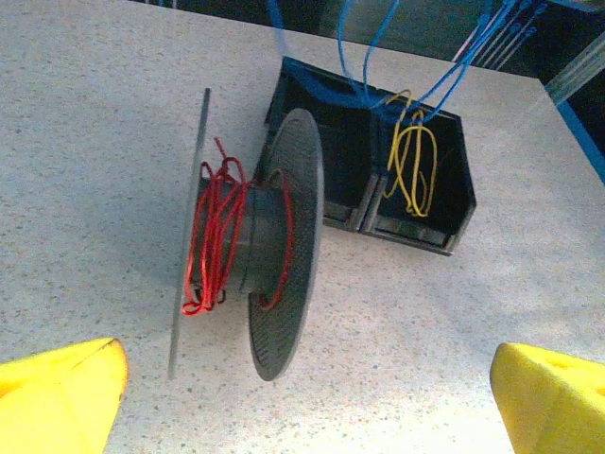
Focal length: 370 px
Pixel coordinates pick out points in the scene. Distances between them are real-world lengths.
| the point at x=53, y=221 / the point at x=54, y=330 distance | 10.1 cm |
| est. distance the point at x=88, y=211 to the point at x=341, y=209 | 25.1 cm |
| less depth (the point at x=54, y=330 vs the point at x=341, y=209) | the point at x=54, y=330 |
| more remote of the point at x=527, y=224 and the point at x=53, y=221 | the point at x=527, y=224 |
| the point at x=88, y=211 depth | 35.1 cm |
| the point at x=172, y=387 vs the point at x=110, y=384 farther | the point at x=172, y=387 |
